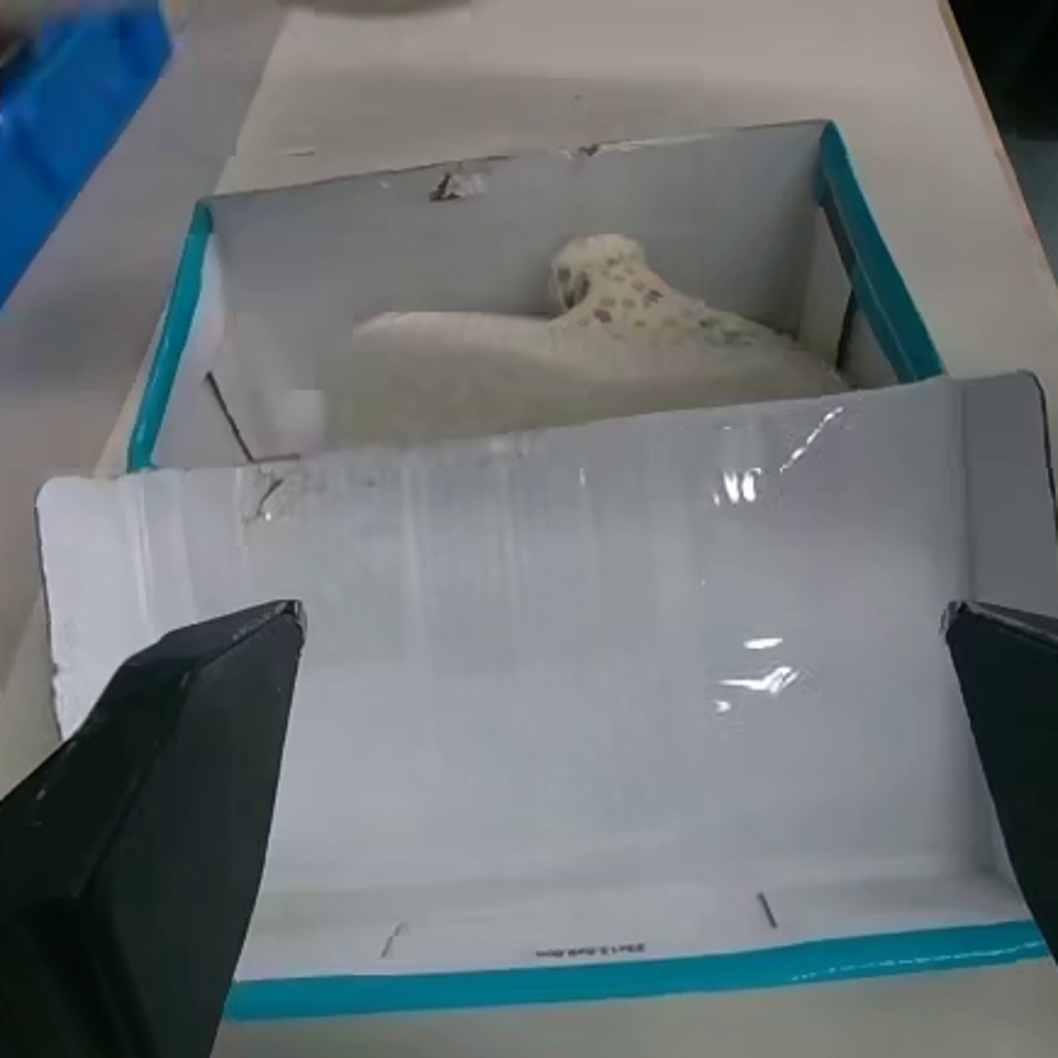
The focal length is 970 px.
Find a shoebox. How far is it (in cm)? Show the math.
Location: (632, 737)
Endpoints: (52, 626), (1054, 528)
Size in pixels = sqrt((1054 - 52)^2 + (626 - 528)^2) = 1007 px
Actual size: about 23.9 cm
Depth = focal length * actual size / size in pixels = 970 * 23.9 / 1007 = 23.0 cm
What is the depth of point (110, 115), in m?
0.515
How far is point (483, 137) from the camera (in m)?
0.479
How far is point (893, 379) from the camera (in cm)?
26.4
